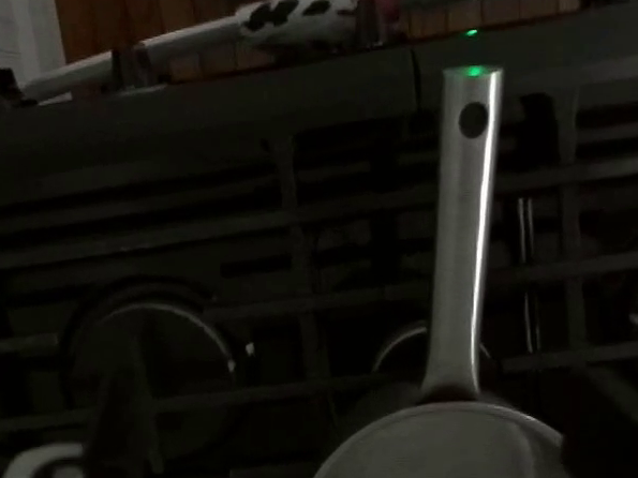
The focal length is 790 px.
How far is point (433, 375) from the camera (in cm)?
36.9
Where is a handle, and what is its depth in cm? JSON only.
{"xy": [472, 85], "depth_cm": 30.7}
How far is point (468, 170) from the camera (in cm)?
32.3
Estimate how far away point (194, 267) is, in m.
0.496
